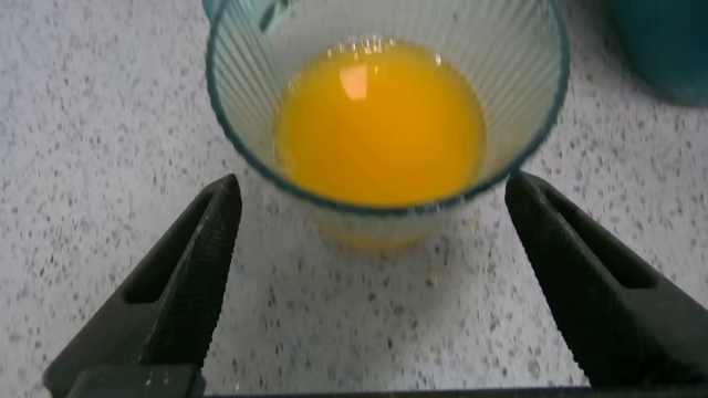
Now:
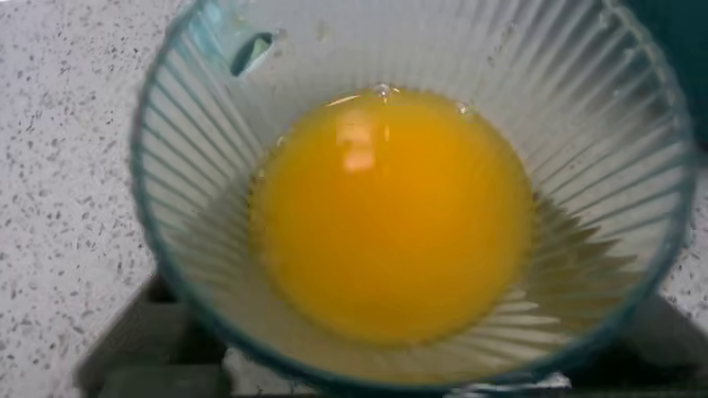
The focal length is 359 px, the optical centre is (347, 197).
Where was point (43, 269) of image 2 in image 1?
[92, 182]
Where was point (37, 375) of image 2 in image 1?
[98, 261]
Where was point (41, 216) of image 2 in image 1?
[84, 141]
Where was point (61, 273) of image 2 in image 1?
[107, 185]
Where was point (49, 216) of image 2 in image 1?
[90, 140]
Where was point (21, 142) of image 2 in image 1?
[58, 79]
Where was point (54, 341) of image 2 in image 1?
[108, 236]
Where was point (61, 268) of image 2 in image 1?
[106, 181]
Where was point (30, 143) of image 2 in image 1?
[66, 80]
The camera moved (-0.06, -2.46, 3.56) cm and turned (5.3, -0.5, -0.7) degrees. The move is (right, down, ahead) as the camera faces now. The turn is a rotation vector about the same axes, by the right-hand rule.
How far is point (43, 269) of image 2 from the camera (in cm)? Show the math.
In image 1: (92, 182)
Lens distortion: small
With the camera's turn undone = (92, 182) rotated by (-5.3, 0.5, 0.7) degrees = (97, 212)
Parallax in y = 212 - 269 = -57 px
Pixels from centre = 212 - 197 = 15 px
Depth = (focal length * move down - pixels from centre * move ahead) / parallax = (359 * (-2.46) - 15 * 3.56) / (-57) = (-883.14 - 53.4) / (-57) = -936.54 / (-57) = 16.4 cm
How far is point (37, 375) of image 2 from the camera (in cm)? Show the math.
In image 1: (98, 261)
Lens distortion: small
With the camera's turn undone = (98, 261) rotated by (-5.3, 0.5, 0.7) degrees = (97, 292)
Parallax in y = 292 - 375 = -83 px
Pixels from centre = 292 - 197 = 95 px
Depth = (focal length * move down - pixels from centre * move ahead) / parallax = (359 * (-2.46) - 95 * 3.56) / (-83) = (-883.14 - 338.2) / (-83) = -1221.34 / (-83) = 14.7 cm
